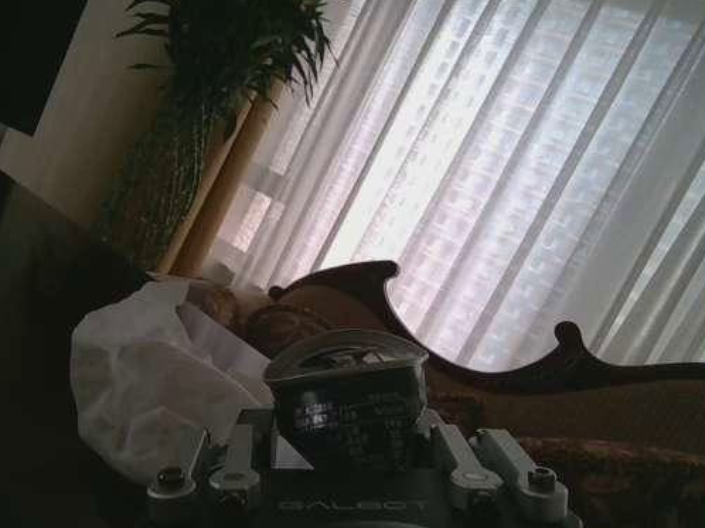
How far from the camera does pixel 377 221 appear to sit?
8.037 ft

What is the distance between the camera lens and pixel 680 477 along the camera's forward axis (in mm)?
1159

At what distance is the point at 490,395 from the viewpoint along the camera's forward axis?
5.065 feet

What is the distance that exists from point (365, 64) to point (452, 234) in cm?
91.6

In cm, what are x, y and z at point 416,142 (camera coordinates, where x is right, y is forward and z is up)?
(27.2, 243.2, 51.9)

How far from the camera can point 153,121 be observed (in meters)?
2.84

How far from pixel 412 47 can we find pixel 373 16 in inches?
10.97

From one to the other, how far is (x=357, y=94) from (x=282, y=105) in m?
0.40

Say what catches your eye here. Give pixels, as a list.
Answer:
- dark can (341,374)

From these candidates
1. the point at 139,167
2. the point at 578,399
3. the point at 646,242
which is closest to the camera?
the point at 578,399

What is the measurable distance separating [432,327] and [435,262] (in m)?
0.27

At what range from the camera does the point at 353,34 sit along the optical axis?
104.68 inches

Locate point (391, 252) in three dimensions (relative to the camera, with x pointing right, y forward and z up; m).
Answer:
(0.162, 2.391, 0.046)

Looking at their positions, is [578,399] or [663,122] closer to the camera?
[578,399]

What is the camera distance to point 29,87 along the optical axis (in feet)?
6.80

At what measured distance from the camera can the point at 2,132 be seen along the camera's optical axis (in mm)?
2280

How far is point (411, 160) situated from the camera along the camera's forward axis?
2430 mm

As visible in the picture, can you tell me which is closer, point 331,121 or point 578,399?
point 578,399
